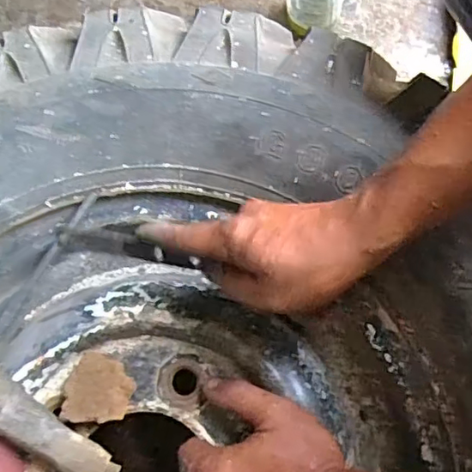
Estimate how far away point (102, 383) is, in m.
0.429
